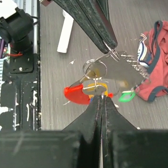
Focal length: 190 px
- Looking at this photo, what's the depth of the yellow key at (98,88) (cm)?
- Somewhere near 17.9 centimetres.
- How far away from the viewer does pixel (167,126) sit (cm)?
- Close to 52.5 centimetres.
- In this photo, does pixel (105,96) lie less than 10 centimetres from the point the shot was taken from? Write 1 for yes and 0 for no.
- 0
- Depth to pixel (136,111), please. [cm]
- Its depth is about 54.4 centimetres.
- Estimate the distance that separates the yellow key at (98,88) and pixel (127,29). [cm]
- roughly 55.3 centimetres
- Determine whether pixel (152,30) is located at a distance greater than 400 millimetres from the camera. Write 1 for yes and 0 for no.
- 1
